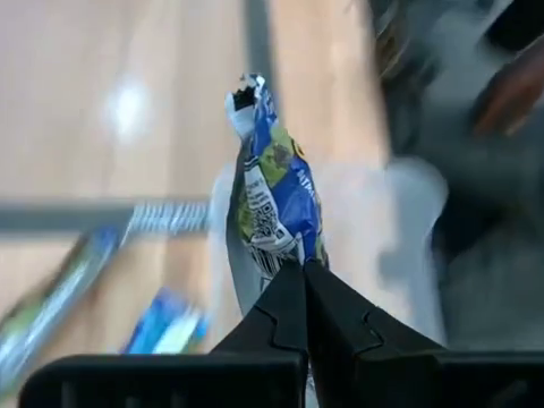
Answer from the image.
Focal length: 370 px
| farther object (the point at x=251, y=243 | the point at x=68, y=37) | point at x=68, y=37 |
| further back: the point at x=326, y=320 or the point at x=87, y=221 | point at x=87, y=221 |
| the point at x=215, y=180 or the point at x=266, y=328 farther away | point at x=215, y=180 |
